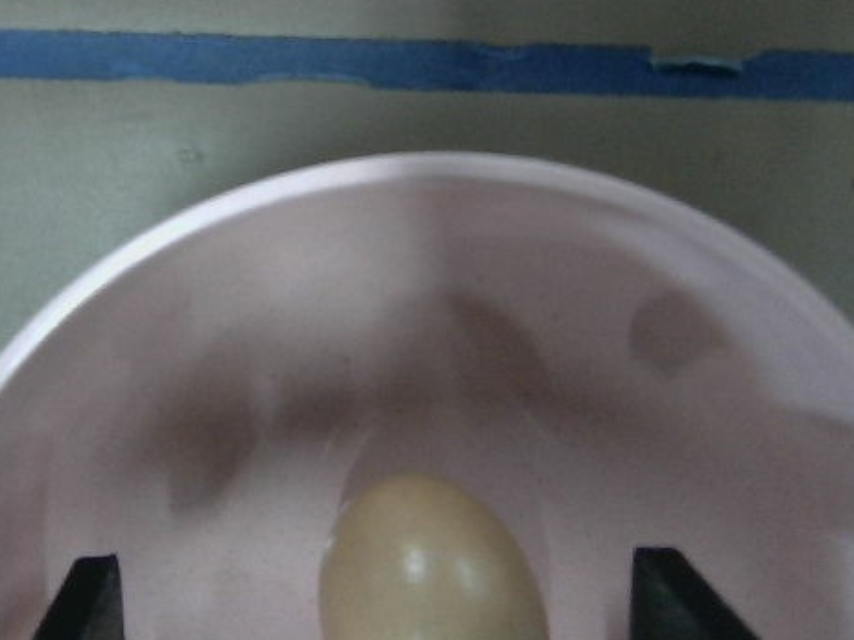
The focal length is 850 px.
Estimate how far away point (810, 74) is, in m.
0.17
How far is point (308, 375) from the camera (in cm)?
17.8
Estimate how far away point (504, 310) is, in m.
0.17
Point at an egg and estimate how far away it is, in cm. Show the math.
Pixel: (432, 609)
Edge pixels: (320, 592), (539, 592)
Size in the image = 539 - 320 = 219 px
Actual size ≈ 4.2 cm
Distance = focal length · actual size / size in the image = 850 · 4.2 / 219 = 16.3 cm
